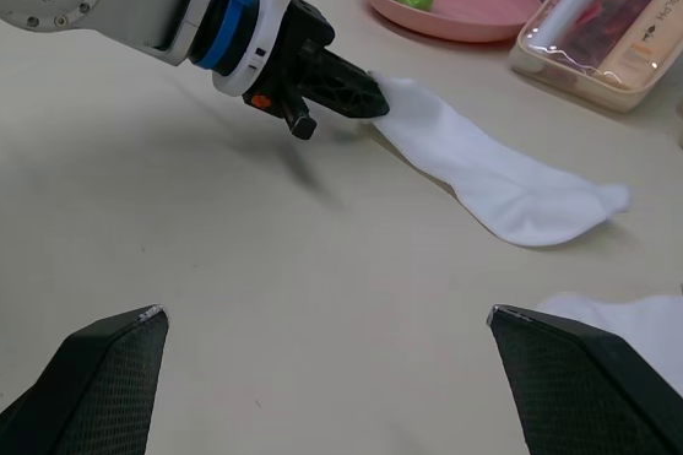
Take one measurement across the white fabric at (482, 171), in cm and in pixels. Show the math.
Physical size ≈ 15.5 cm
Edges: (379, 119), (591, 226)
Size in pixels = sqrt((591 - 379)^2 + (226 - 119)^2) = 237 px
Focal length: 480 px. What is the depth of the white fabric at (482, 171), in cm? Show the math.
Distance = focal length * physical size / size in pixels = 480 * 15.5 / 237 = 31.4 cm
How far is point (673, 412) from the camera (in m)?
0.060
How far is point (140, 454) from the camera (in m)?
0.087
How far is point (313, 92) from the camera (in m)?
0.307
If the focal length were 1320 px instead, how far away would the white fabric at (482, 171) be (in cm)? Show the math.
Distance = focal length * physical size / size in pixels = 1320 * 15.5 / 237 = 86.3 cm
